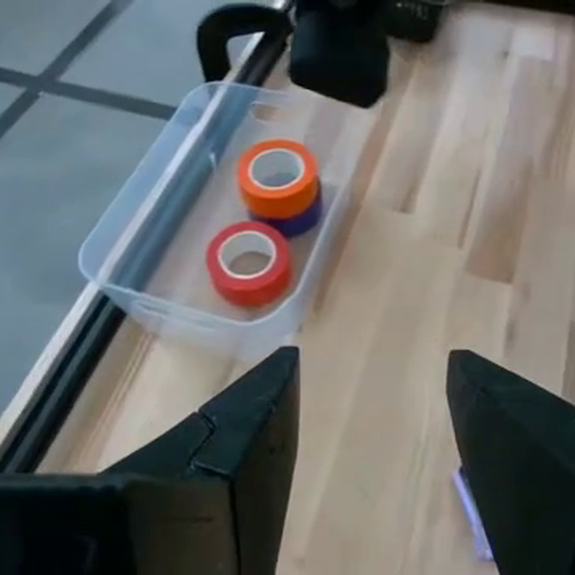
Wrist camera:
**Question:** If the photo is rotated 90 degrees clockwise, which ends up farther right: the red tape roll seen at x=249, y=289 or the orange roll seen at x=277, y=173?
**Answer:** the orange roll

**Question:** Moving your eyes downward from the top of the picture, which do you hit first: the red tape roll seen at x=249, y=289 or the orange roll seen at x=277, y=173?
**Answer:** the orange roll

